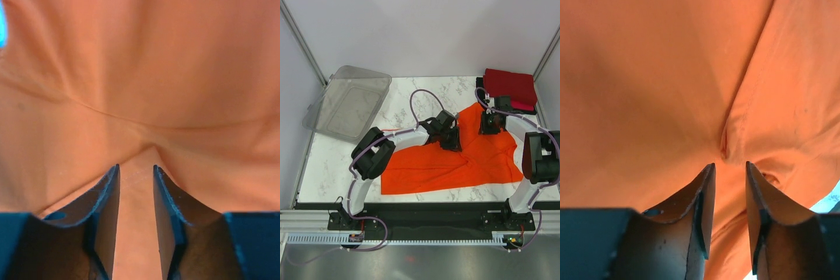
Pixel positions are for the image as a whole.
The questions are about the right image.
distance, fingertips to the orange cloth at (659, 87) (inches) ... 2.6
